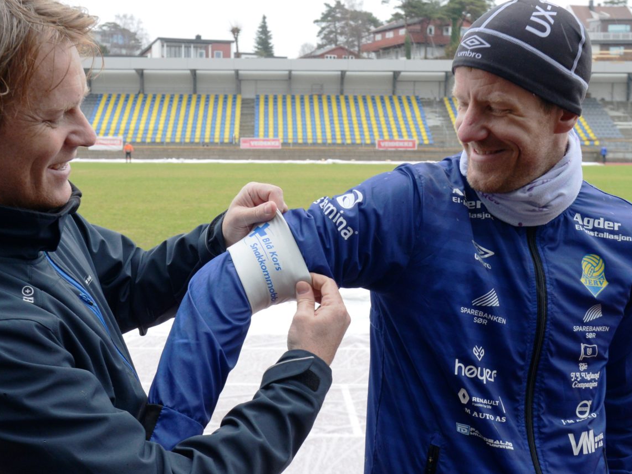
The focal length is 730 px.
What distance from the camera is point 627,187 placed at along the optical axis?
2284 cm

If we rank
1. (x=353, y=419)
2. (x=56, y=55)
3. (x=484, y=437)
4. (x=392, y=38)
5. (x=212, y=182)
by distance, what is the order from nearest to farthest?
1. (x=56, y=55)
2. (x=484, y=437)
3. (x=353, y=419)
4. (x=212, y=182)
5. (x=392, y=38)

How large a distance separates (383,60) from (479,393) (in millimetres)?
49185

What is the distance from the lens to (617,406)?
171 cm

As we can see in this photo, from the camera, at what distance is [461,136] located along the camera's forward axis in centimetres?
159

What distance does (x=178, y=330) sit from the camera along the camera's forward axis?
132 centimetres

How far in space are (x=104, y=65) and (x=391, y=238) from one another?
2.65 ft

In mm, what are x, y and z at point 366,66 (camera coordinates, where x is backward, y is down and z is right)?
(-49488, -11563, 3416)

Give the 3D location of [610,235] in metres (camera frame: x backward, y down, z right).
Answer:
(-1.65, 0.00, 0.65)

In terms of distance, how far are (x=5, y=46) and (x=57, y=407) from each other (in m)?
0.59

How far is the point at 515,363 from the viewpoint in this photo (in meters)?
1.54

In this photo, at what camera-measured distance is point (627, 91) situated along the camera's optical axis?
5161 cm

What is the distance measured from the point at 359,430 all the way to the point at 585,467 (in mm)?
2835

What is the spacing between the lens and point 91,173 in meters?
26.9

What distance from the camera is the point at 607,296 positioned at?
5.23ft

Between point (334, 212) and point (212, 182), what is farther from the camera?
point (212, 182)

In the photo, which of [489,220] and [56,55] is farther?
[489,220]

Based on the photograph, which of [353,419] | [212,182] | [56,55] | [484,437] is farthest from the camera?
[212,182]

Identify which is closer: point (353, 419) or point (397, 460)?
point (397, 460)

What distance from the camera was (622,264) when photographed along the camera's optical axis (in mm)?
1621

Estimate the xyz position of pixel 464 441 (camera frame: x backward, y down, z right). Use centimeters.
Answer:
(-155, 42, 31)

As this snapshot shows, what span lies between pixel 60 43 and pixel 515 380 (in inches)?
43.6

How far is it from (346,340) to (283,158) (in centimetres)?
3367
